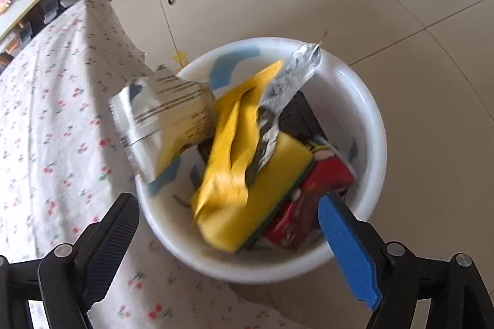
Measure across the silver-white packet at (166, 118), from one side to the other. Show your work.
Actual size: about 6.5 cm
Edges: (141, 78), (185, 147)
Size in pixels = sqrt((185 - 141)^2 + (147 - 78)^2) = 82 px
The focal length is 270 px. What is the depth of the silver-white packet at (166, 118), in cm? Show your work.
Depth = focal length * actual size / size in pixels = 270 * 6.5 / 82 = 21.4 cm
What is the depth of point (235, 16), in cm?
67.7
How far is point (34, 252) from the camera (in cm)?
19.3
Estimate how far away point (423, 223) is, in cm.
36.8
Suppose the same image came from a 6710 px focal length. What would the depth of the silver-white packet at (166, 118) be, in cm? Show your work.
Depth = focal length * actual size / size in pixels = 6710 * 6.5 / 82 = 531.9 cm
